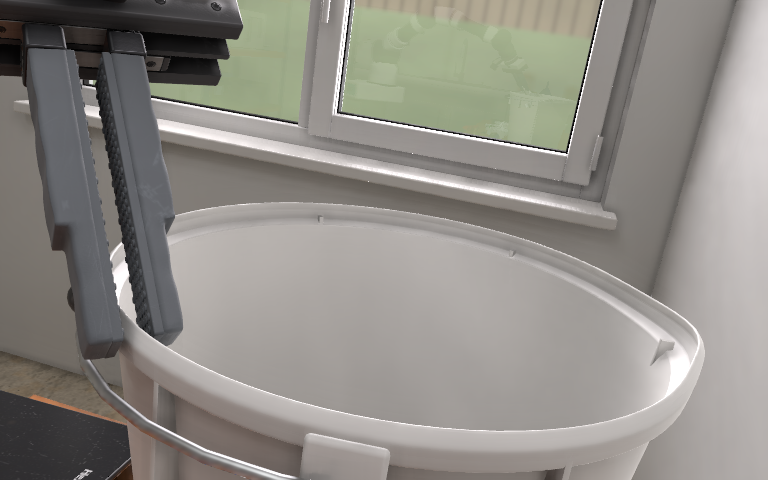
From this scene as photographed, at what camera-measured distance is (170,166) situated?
1.70m

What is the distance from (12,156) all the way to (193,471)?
192.7cm

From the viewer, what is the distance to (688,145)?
1346 millimetres

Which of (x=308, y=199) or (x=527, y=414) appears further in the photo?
(x=308, y=199)

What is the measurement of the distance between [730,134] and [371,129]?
31.96 inches

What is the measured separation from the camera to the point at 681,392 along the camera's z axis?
239 mm

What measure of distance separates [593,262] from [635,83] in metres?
0.41

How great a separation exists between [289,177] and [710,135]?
96.6 cm

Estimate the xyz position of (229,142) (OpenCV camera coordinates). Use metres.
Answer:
(-0.389, -0.245, 1.573)

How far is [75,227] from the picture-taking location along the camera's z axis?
22.0cm

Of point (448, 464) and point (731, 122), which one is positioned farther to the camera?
point (731, 122)

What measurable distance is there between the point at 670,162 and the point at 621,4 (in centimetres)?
36.2

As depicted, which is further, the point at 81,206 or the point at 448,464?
the point at 81,206

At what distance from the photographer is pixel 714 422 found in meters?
0.87

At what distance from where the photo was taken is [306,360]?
1.481 ft

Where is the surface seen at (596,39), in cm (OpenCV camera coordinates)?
(47.5, -44.9, 139.9)

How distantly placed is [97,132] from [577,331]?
1665mm

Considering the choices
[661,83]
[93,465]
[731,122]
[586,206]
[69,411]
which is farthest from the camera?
[586,206]

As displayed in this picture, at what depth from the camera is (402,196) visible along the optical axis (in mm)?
1544

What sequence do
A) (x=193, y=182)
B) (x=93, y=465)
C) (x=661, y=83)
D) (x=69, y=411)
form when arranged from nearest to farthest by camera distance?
1. (x=93, y=465)
2. (x=69, y=411)
3. (x=661, y=83)
4. (x=193, y=182)

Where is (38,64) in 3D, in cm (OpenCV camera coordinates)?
(-13.1, -6.7, 23.7)

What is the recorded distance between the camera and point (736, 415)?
2.627 feet

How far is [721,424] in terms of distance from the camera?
2.771ft
